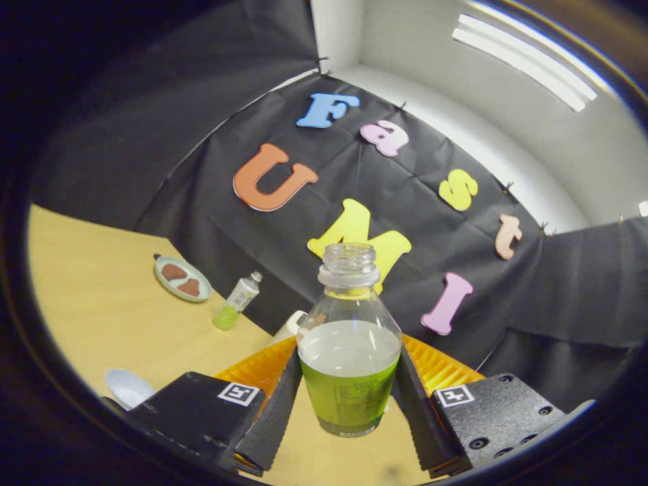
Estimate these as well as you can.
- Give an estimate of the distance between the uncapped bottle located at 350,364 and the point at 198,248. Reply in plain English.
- It comes to 82.6 cm.
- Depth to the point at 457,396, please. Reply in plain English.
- Roughly 5.1 cm.
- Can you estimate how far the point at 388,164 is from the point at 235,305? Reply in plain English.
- It's about 83.5 cm.
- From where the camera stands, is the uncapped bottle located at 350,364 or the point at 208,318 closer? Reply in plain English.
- The uncapped bottle located at 350,364 is nearer.
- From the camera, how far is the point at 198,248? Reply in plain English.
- That's 74.7 cm.
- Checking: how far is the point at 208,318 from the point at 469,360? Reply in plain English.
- 111.9 cm or so.
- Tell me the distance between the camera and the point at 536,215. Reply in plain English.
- It's 88.1 cm away.
